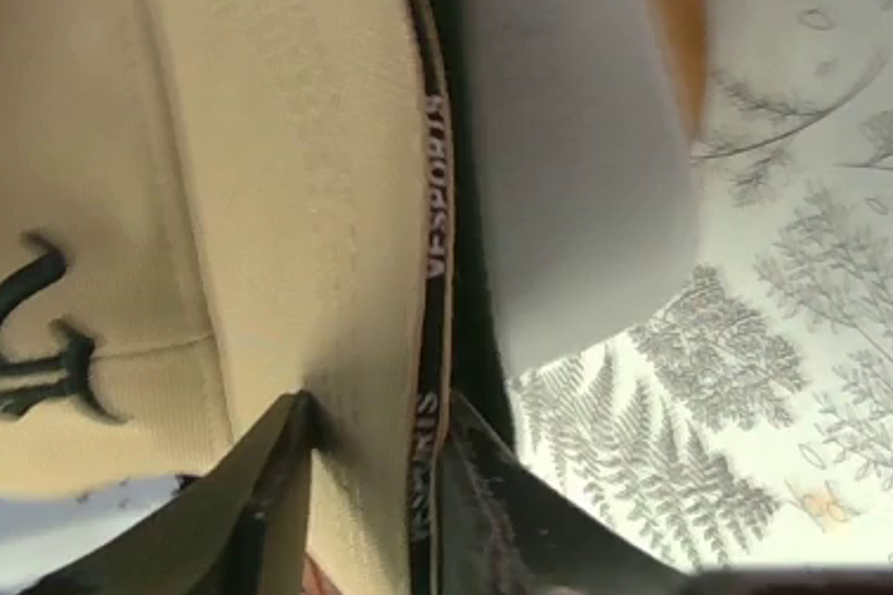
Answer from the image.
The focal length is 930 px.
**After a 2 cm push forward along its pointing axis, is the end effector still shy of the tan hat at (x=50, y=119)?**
Yep

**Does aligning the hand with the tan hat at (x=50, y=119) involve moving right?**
Nope

